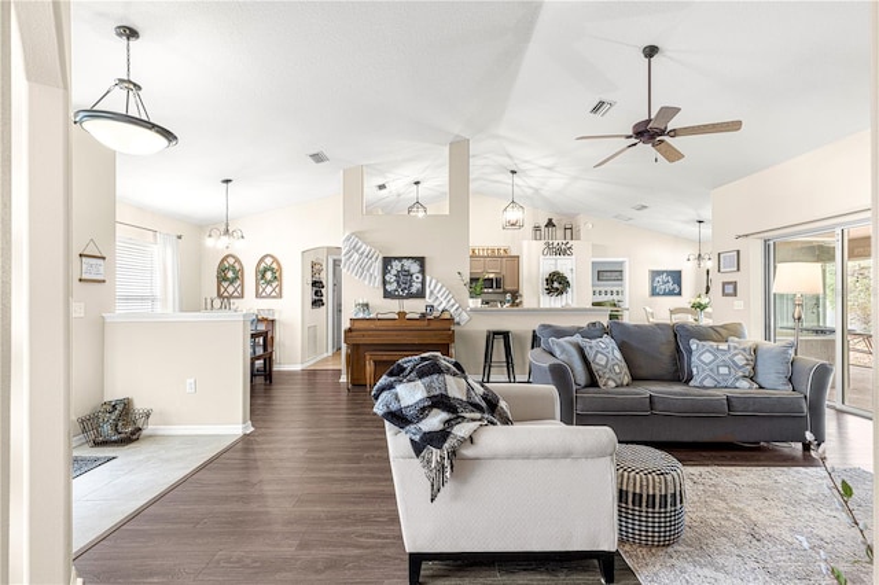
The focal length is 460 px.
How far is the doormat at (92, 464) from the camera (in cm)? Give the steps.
Edges: (72, 477), (115, 456)
True span ≈ 33.3 cm
Apparent span = √((115 - 72)² + (477 - 456)²) = 48 px
Depth = focal length × true span / apparent span = 460 × 33.3 / 48 = 319.1 cm
